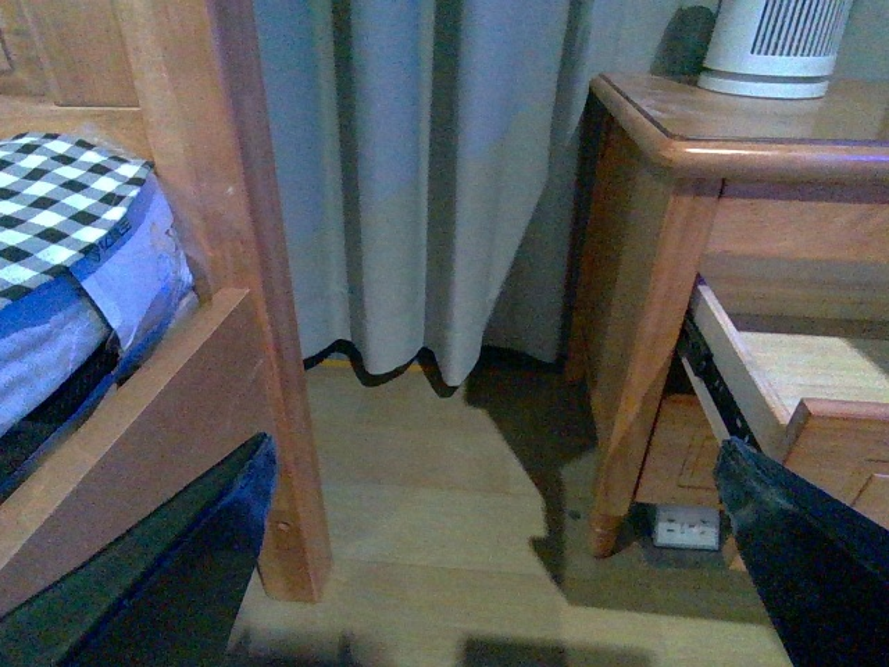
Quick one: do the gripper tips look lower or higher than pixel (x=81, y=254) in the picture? The gripper tips are lower in the picture.
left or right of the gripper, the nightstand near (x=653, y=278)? The nightstand near (x=653, y=278)? right.
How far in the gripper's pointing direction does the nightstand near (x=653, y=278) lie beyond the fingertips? 348mm from the fingertips.
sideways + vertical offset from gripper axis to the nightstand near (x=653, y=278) The gripper should go 167mm right and 116mm down.
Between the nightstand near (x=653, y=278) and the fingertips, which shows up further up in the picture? The nightstand near (x=653, y=278) is further up in the picture.
